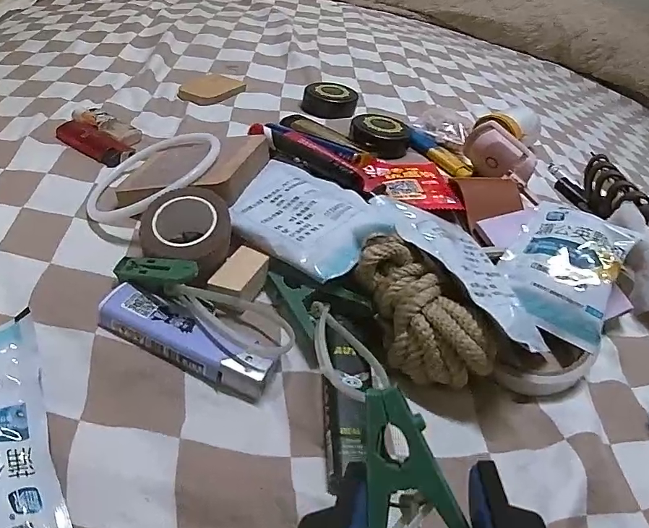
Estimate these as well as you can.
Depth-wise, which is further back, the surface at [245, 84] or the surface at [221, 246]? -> the surface at [245, 84]
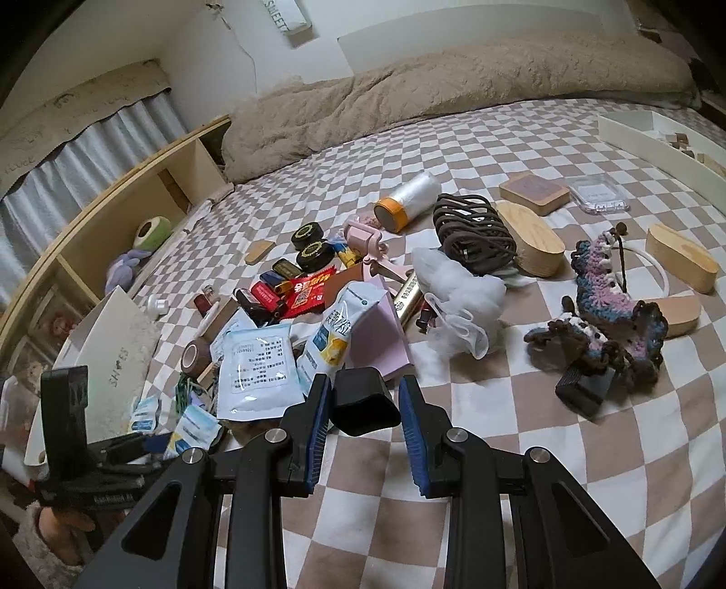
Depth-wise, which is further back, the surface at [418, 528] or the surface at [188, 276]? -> the surface at [188, 276]
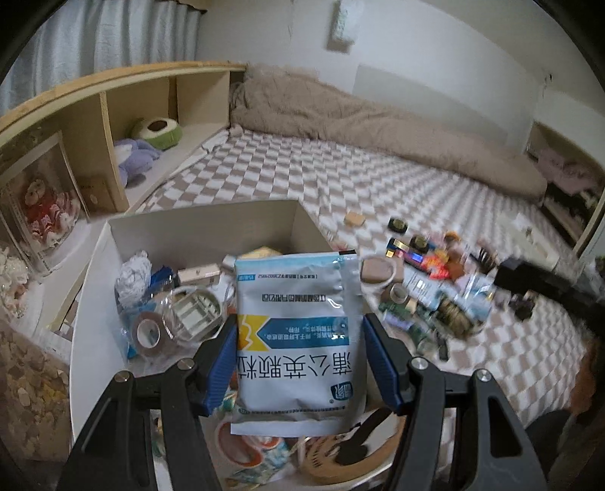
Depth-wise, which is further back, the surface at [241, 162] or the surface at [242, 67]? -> the surface at [242, 67]
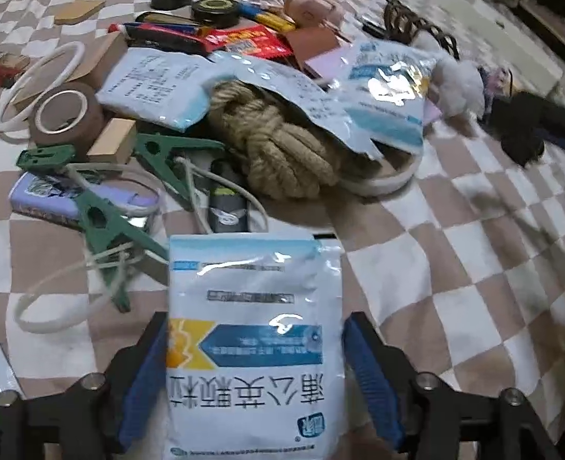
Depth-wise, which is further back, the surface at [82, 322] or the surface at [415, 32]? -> the surface at [415, 32]
